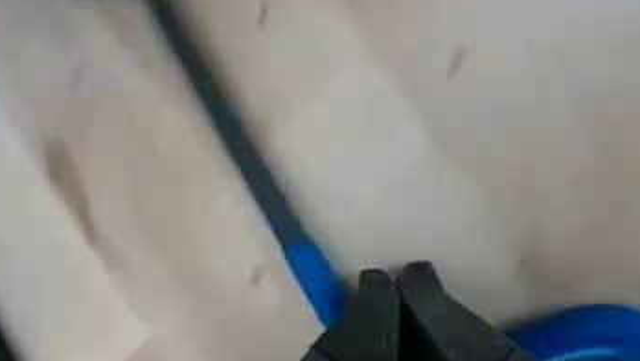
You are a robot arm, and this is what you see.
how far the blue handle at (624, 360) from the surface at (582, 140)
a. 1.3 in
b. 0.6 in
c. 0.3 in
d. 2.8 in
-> a. 1.3 in
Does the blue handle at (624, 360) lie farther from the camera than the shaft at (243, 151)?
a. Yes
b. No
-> b. No
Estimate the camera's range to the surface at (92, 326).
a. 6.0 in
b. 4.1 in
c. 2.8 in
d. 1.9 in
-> a. 6.0 in
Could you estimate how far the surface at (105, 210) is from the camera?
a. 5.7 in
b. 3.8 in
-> a. 5.7 in
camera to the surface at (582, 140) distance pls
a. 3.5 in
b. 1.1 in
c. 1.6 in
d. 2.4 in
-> a. 3.5 in
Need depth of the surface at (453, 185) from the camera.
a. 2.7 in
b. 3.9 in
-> b. 3.9 in
